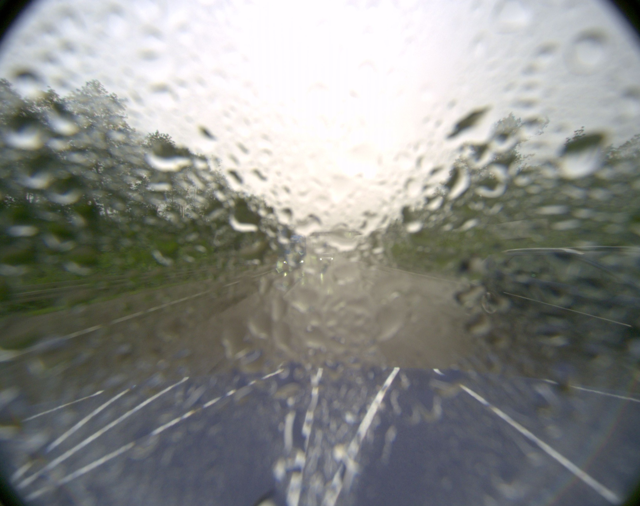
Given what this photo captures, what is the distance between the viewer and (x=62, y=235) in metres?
34.8

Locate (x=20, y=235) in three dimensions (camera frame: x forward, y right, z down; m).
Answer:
(30.48, -40.82, -2.70)

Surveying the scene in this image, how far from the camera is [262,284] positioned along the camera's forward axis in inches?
520

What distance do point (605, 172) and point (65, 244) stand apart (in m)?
67.7

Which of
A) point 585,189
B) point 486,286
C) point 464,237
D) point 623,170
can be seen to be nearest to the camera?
point 486,286

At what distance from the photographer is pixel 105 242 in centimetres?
3441

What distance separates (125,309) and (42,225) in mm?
45740

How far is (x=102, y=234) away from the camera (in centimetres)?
3448

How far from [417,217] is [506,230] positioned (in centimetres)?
5741

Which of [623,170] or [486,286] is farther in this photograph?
[623,170]

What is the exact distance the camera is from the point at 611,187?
23010mm

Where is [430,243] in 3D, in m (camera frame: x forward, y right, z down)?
(15.77, 7.70, -0.83)

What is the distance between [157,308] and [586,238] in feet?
43.3

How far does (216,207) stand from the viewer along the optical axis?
133ft

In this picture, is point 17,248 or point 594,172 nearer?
point 594,172

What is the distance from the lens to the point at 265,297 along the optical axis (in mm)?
8907

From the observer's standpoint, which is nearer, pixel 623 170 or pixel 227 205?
pixel 623 170

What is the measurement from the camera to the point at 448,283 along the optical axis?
635 centimetres

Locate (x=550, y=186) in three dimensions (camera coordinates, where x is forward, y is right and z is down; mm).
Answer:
(29859, 30404, -9199)

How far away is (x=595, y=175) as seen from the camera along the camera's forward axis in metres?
25.8

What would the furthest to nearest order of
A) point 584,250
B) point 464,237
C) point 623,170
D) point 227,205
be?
point 227,205 > point 623,170 > point 464,237 > point 584,250

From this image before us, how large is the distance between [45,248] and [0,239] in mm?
4566

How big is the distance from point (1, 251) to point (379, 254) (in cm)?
4875
